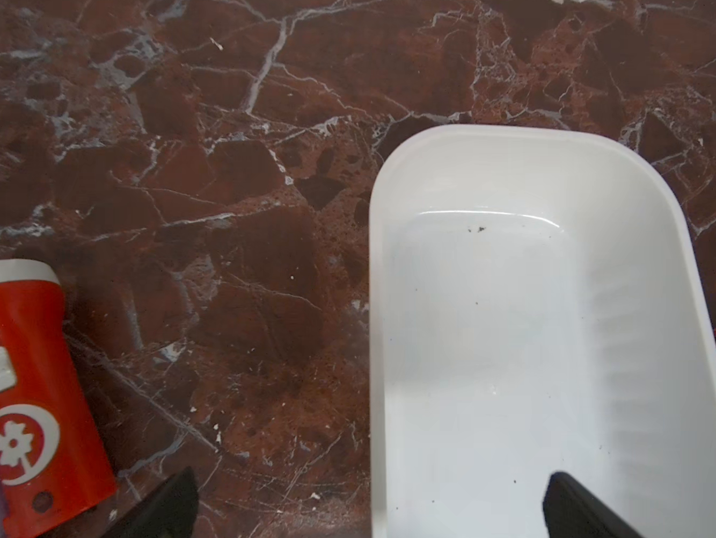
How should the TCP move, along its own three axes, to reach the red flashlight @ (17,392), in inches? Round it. 6 inches left, 1 inch down, 2 inches forward
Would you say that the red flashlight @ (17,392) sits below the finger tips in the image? no
